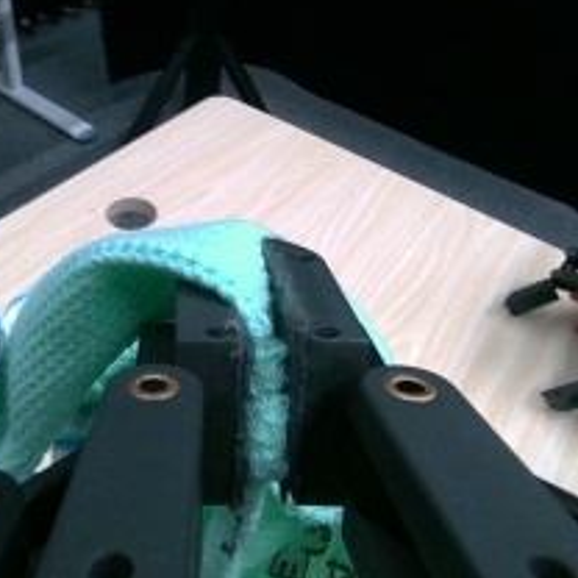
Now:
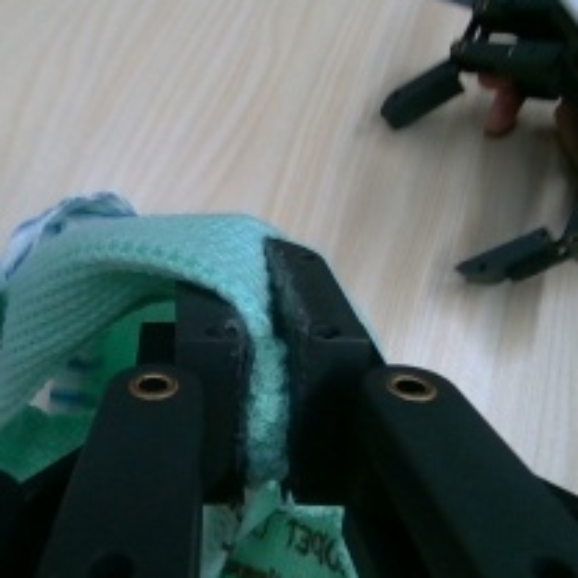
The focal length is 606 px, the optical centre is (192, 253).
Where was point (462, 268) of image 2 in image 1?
[545, 394]
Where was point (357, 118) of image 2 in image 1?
[489, 304]
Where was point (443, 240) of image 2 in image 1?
[538, 381]
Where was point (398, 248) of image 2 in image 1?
[507, 380]
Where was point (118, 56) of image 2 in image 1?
[347, 245]
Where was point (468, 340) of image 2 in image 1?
[546, 438]
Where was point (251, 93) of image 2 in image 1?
[424, 278]
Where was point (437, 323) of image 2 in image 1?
[527, 425]
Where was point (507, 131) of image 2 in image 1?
out of view
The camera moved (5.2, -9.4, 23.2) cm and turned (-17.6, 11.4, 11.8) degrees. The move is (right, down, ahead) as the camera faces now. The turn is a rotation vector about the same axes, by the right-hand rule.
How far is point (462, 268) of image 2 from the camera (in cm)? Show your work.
Match in image 1: (545, 394)
Lens distortion: small
With the camera's turn undone = (545, 394) rotated by (17.6, -11.4, -11.8) degrees = (398, 146)
Parallax in y = 146 - 268 = -122 px
Pixels from centre = 146 - 253 = -107 px
Depth = (focal length * move down - pixels from centre * move ahead) / parallax = (606 * (-9.4) - (-107) * 23.2) / (-122) = (-5696.4 - (-2482.4)) / (-122) = -3214 / (-122) = 26.3 cm
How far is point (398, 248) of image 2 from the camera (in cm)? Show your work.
Match in image 1: (507, 380)
Lens distortion: small
With the camera's turn undone = (507, 380) rotated by (17.6, -11.4, -11.8) degrees = (365, 140)
Parallax in y = 140 - 248 = -108 px
Pixels from centre = 140 - 253 = -113 px
Depth = (focal length * move down - pixels from centre * move ahead) / parallax = (606 * (-9.4) - (-113) * 23.2) / (-108) = (-5696.4 - (-2621.6)) / (-108) = -3074.8 / (-108) = 28.5 cm
